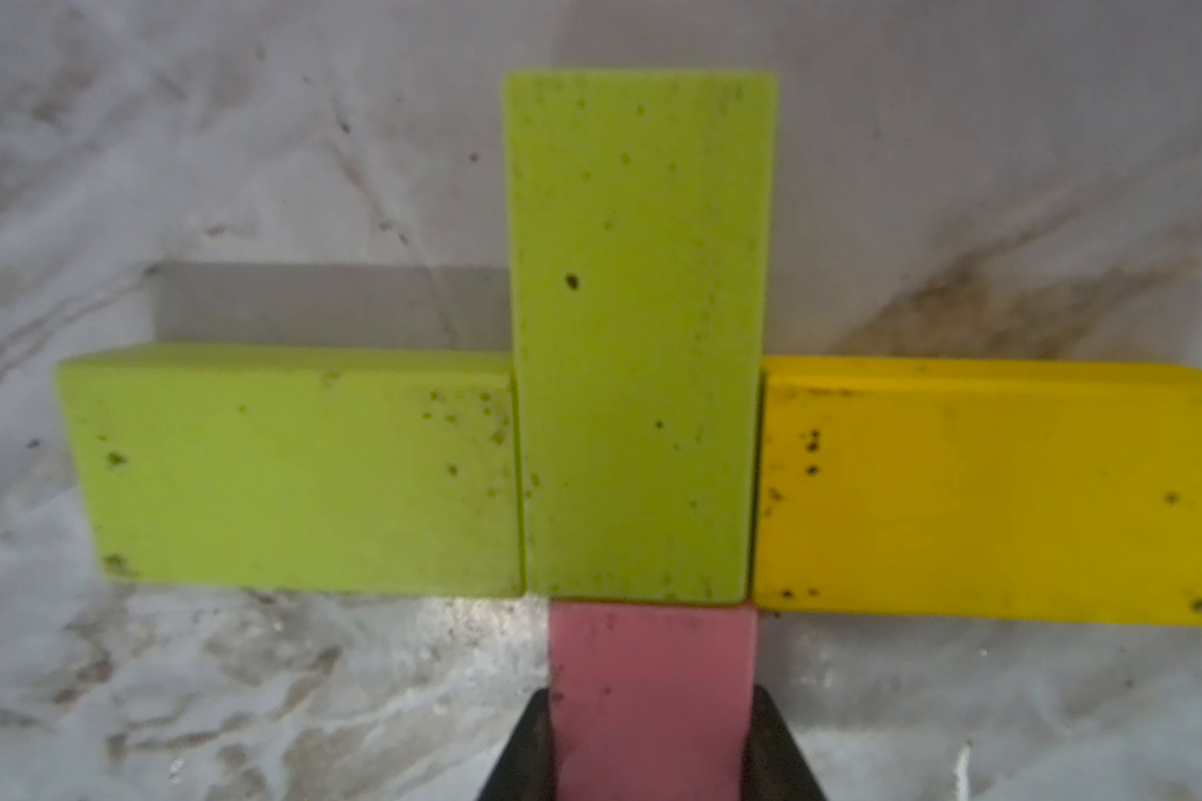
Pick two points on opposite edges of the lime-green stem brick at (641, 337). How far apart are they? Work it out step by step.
True size ≈ 2.9 cm
Endpoints: (513, 335), (762, 339)
Size in pixels = √((762 − 513)² + (339 − 335)²) = 249 px
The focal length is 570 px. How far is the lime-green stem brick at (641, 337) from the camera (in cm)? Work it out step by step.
Depth = focal length × true size ÷ size in pixels = 570 × 2.9 ÷ 249 = 6.6 cm
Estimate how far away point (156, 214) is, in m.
0.08
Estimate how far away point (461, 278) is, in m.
0.08
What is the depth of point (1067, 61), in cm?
6.9
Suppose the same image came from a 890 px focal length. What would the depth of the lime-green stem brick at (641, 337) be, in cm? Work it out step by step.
Depth = focal length × true size ÷ size in pixels = 890 × 2.9 ÷ 249 = 10.4 cm
